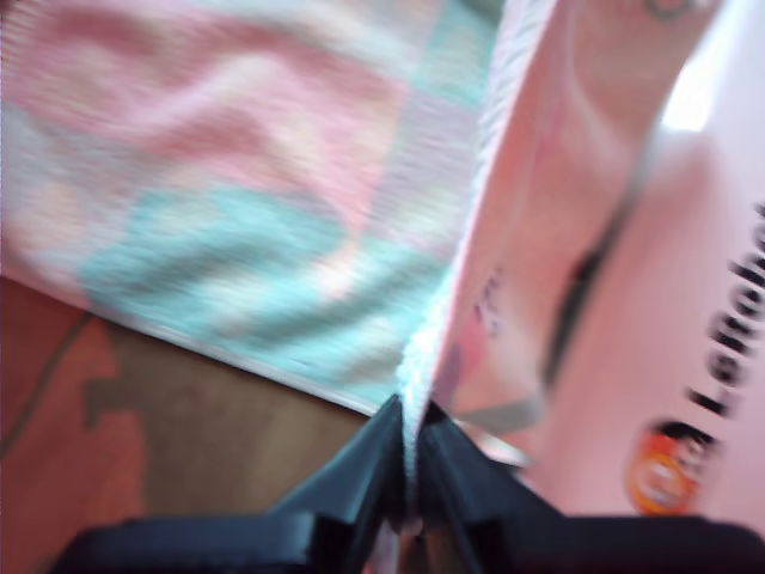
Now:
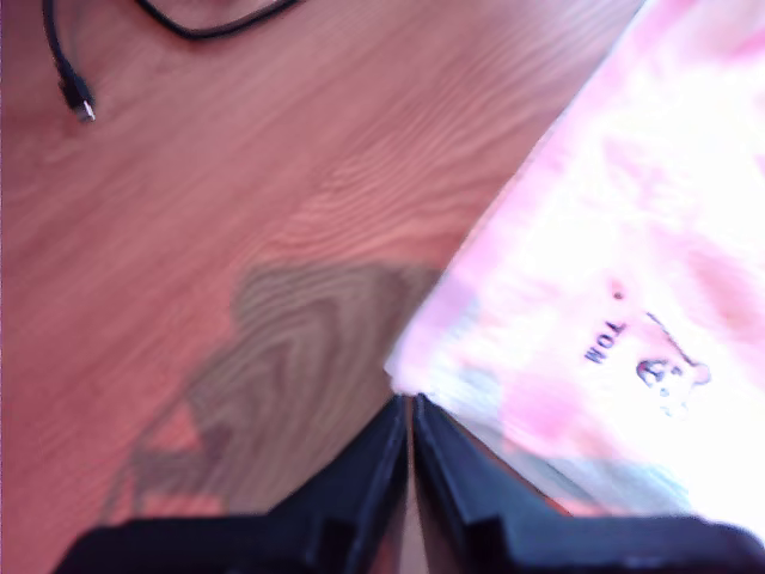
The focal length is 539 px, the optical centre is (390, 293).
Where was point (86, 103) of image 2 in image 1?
out of view
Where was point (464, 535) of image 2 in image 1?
on the gripper
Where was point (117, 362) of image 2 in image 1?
out of view
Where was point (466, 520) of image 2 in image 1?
on the gripper
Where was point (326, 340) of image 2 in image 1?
out of view
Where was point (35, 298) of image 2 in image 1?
out of view
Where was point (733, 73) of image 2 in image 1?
out of view
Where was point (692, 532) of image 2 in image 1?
on the gripper
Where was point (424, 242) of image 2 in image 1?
out of view
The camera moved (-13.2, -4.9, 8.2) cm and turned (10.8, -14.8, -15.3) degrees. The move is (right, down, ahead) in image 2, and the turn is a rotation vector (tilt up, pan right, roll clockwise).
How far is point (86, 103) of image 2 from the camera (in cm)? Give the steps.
Match in image 1: out of view, so can't triangulate
Estimated depth ~ 25.3 cm
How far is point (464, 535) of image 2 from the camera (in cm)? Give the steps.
Match in image 1: it moves with the camera, so can't triangulate
Estimated depth ~ 7.4 cm
